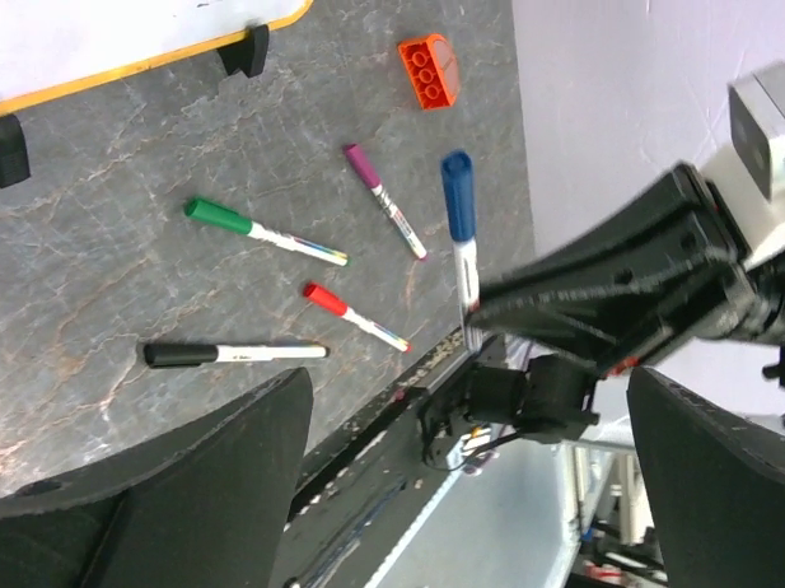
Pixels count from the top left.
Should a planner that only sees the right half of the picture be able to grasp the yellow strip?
No.
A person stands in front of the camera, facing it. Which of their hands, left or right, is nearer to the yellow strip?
Right.
